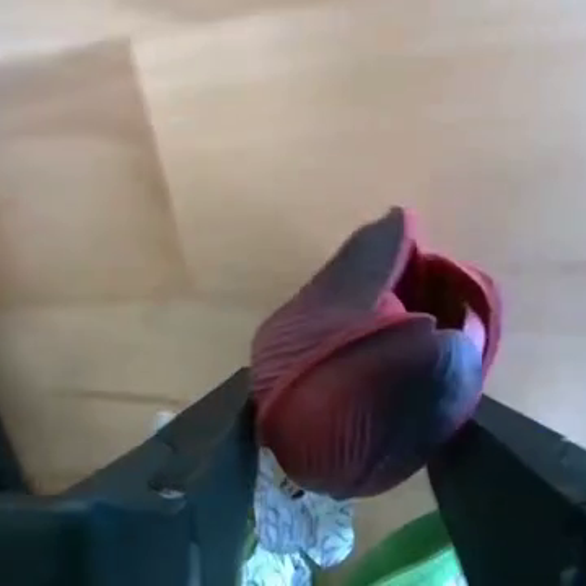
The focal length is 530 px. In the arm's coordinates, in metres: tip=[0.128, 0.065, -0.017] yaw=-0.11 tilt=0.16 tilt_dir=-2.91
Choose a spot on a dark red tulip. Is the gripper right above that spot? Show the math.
Dark red tulip: at (380, 375)
Going straight down, the gripper lands at: (327, 388)
Gap right in the image: about 0.008 m
Gap up in the image: about 0.024 m
Image right, in the arm's axes = (cos(yaw), sin(yaw)) = (cos(-0.11), sin(-0.11)) = (0.994, -0.110)
Image up, in the arm's axes = (-sin(yaw), cos(yaw)) = (0.110, 0.994)
Move = gap right * image right + gap up * image up = 0.008 * (0.994, -0.110) + 0.024 * (0.110, 0.994) = (0.011, 0.023) m
Goal = tip + move = (0.128, 0.065) + (0.011, 0.023) = (0.139, 0.088) m
Length of the move = sqrt(0.011^2 + 0.023^2) = 0.025 m
Lined up (within 0.02 m)? 0.025 >= 0.02, so no
